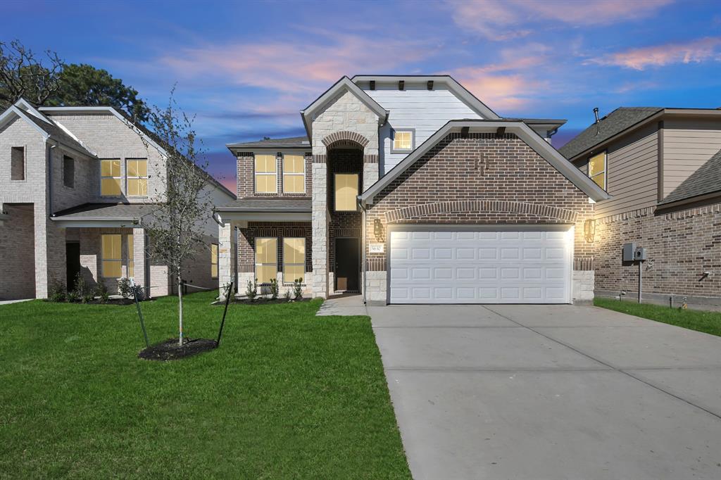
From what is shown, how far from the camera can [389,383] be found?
5.23 meters

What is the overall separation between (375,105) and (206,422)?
12131 millimetres

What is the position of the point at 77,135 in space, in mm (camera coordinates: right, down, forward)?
(-13142, -4861, 16953)

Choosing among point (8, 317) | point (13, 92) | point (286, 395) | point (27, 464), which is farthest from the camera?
point (13, 92)

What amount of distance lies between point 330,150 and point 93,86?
33.6m

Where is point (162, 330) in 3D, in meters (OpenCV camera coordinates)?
(-4.62, 2.12, 8.54)

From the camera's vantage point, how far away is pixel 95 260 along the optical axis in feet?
53.3

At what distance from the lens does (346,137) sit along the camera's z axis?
13680 mm

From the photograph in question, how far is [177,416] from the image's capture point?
4.28m

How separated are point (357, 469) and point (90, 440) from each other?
285 centimetres

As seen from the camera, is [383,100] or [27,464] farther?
[383,100]

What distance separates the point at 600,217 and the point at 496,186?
301 inches

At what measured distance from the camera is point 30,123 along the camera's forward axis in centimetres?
1448

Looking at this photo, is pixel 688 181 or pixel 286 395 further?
pixel 688 181

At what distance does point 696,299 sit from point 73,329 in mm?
17853

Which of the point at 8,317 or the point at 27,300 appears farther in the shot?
the point at 27,300

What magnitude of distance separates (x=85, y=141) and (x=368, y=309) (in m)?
15.8

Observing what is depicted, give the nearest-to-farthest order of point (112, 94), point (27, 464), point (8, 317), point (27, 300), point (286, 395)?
1. point (27, 464)
2. point (286, 395)
3. point (8, 317)
4. point (27, 300)
5. point (112, 94)

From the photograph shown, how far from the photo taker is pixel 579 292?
11695 mm

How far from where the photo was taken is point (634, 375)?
563 centimetres

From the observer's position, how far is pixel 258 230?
1573 cm

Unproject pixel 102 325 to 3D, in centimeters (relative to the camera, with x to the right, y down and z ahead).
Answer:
(-661, 219, 934)

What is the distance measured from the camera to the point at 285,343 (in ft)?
23.8
